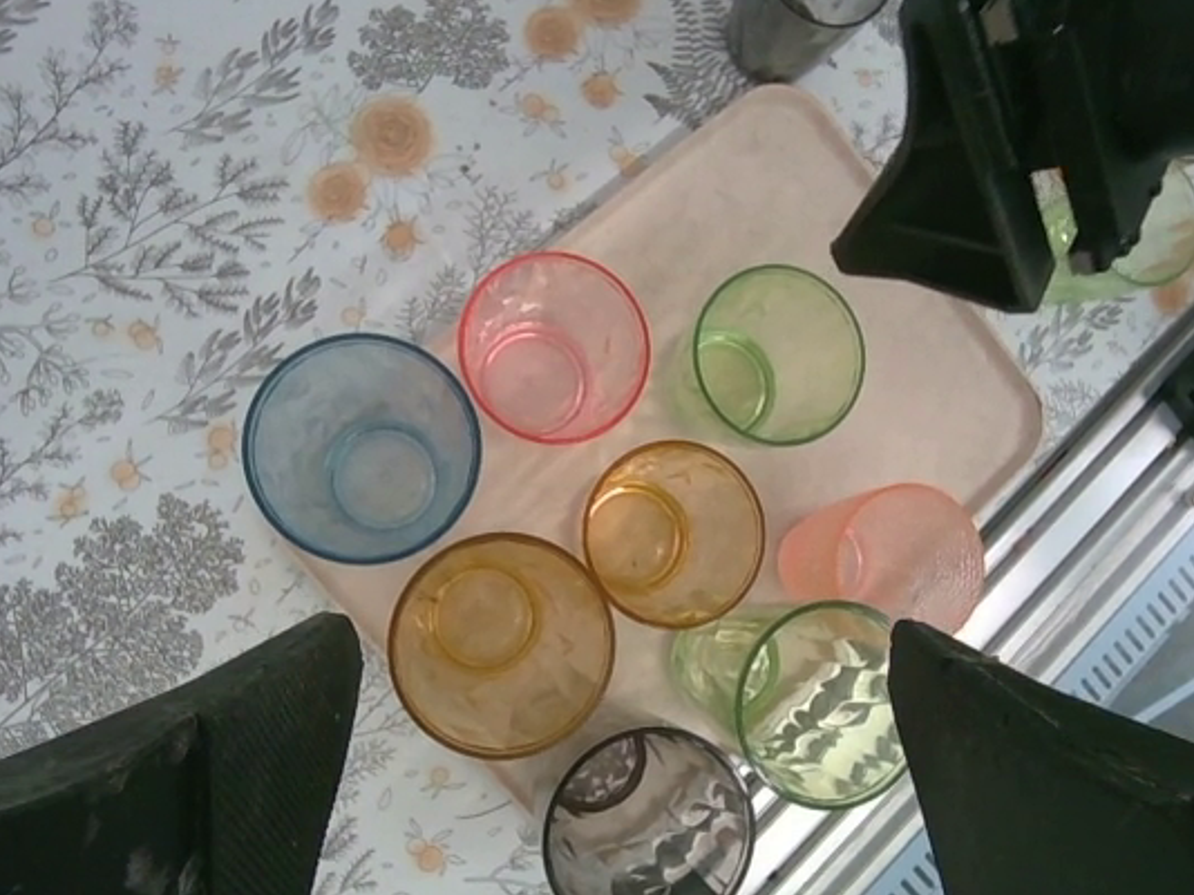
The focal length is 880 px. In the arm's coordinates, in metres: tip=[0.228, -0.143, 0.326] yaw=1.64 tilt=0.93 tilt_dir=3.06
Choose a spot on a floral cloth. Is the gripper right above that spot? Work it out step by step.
Floral cloth: pixel (171, 186)
Going straight down, the gripper lands at: (527, 597)
Gap right in the picture ~ -0.169 m
Gap up in the picture ~ 0.201 m
Picture right, in the arm's axes = (cos(yaw), sin(yaw)) = (cos(1.64), sin(1.64)) = (-0.069, 0.998)
Picture up, in the arm's axes = (-sin(yaw), cos(yaw)) = (-0.998, -0.069)
Move = gap right * picture right + gap up * picture up = -0.169 * (-0.069, 0.998) + 0.201 * (-0.998, -0.069) = (-0.189, -0.183) m
Goal = tip + move = (0.228, -0.143) + (-0.189, -0.183) = (0.039, -0.326) m
Length of the move = sqrt((-0.189)**2 + (-0.183)**2) = 0.263 m
Lined up (within 0.02 m)? 0.263 >= 0.02, so no
